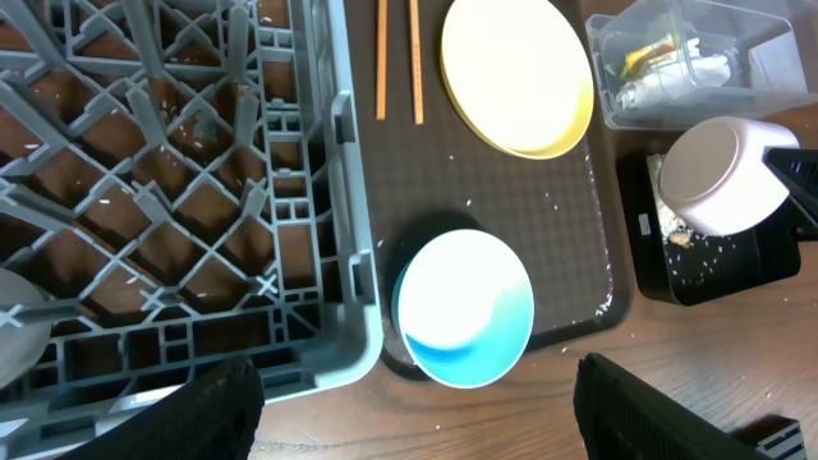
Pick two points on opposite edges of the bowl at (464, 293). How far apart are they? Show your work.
Actual span ≈ 11.3 cm
Edges: (405, 342), (527, 275)
Span in pixels = √((527 − 405)² + (342 − 275)²) = 139 px
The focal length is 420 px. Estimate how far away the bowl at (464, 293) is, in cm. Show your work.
Distance = focal length × actual span / span in pixels = 420 × 11.3 / 139 = 34.1 cm
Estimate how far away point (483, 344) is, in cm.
35.4
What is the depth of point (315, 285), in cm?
30.6
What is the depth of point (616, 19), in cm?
45.7
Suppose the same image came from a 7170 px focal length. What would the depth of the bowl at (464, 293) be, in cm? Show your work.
Distance = focal length × actual span / span in pixels = 7170 × 11.3 / 139 = 582.9 cm
